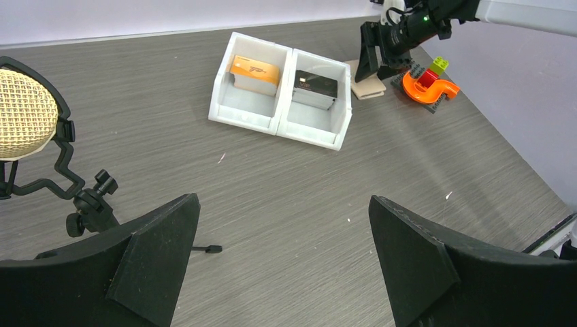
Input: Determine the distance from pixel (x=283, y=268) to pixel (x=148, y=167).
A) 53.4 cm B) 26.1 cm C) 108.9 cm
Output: B)
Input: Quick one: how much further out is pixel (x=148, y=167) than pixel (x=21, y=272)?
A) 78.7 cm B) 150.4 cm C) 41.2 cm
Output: C)
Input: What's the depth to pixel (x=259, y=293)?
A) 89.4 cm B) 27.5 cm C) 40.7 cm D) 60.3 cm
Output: C)
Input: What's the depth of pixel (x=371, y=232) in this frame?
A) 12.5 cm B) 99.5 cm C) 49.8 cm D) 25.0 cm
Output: C)
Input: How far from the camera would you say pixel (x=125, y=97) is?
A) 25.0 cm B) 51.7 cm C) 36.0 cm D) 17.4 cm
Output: B)
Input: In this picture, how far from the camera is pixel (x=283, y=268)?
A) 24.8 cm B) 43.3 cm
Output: B)
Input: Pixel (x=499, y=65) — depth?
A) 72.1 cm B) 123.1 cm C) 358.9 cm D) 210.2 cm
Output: A)
